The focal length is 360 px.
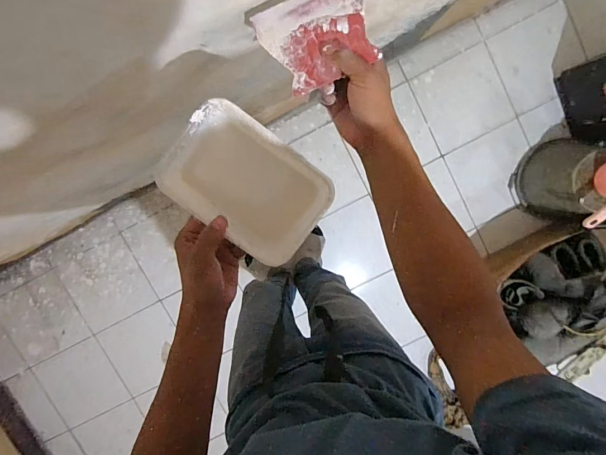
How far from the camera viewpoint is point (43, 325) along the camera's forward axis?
1.323 m

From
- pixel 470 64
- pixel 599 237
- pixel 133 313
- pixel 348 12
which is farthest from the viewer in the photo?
pixel 133 313

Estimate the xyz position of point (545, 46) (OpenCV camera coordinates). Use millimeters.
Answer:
(835, -624, 1260)

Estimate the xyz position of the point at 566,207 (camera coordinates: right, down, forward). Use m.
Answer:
(0.836, -0.065, 1.179)

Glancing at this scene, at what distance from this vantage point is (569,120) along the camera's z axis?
1.320 m

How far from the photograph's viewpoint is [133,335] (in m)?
1.410

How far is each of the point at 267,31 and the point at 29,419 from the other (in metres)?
1.681

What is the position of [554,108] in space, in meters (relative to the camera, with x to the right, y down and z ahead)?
(0.890, -0.422, 1.302)

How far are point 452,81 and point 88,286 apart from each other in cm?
150.9

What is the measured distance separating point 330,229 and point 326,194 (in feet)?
3.343

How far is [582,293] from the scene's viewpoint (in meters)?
1.055

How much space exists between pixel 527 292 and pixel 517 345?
953 mm

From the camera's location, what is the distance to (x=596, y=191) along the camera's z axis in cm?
111.4

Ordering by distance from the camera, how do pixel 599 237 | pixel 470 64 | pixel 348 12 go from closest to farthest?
pixel 348 12 → pixel 599 237 → pixel 470 64

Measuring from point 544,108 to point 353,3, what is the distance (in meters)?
1.216

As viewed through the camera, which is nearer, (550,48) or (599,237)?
(599,237)

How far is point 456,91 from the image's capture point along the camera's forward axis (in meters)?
1.286

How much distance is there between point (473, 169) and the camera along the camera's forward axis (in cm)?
133.0

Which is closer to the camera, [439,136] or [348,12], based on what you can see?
[348,12]

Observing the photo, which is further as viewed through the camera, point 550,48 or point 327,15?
point 550,48

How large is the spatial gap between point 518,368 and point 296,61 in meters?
0.379

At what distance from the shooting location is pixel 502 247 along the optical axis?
1340mm

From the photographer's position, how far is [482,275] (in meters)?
0.371
